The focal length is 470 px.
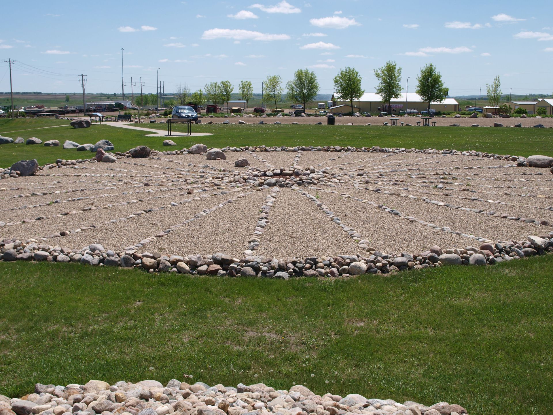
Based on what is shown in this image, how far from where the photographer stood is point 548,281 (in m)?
8.98

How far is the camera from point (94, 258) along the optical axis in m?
10.1

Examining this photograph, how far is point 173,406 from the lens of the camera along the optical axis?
5062 millimetres

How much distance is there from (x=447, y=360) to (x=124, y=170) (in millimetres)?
17122

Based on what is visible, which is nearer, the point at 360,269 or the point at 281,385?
the point at 281,385

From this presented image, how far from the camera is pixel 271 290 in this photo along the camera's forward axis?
8.80 meters

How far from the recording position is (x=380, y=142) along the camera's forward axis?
3017 cm

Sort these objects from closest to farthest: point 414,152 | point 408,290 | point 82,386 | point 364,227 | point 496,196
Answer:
point 82,386
point 408,290
point 364,227
point 496,196
point 414,152

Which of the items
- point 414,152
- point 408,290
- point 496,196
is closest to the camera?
point 408,290

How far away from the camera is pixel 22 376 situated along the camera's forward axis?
20.2 feet

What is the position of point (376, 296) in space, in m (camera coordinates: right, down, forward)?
(1.81, 1.62, 8.51)

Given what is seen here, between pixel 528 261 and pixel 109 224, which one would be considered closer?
pixel 528 261

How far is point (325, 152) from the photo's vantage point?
81.4 ft

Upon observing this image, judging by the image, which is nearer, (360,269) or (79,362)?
(79,362)

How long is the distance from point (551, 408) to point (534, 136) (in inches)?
1337

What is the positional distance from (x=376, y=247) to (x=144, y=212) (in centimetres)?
692

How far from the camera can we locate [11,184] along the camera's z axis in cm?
1814

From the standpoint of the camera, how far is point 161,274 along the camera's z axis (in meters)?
9.50

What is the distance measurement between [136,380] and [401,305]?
4533 millimetres

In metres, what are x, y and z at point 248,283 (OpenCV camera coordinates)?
(-0.53, 1.47, 9.10)

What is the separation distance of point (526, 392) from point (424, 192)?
10.9m

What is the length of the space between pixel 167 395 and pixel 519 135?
36.5 m

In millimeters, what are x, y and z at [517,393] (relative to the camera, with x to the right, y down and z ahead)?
(2946, 2270, 5730)
